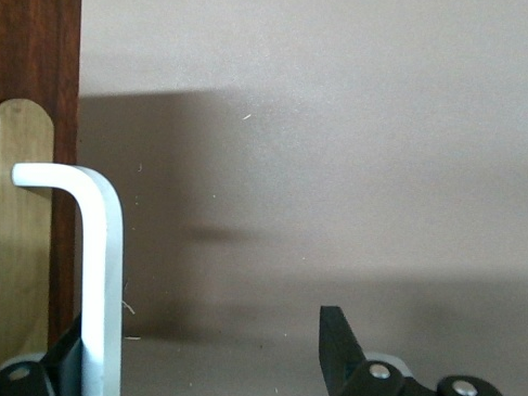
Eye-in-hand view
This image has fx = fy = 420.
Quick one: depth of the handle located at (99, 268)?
The camera is 11.8 cm from the handle located at (99, 268).
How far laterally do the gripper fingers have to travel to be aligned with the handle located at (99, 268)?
Should be 3.0 cm to the left.
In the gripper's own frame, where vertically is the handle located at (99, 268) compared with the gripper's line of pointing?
Roughly 3.7 cm up.
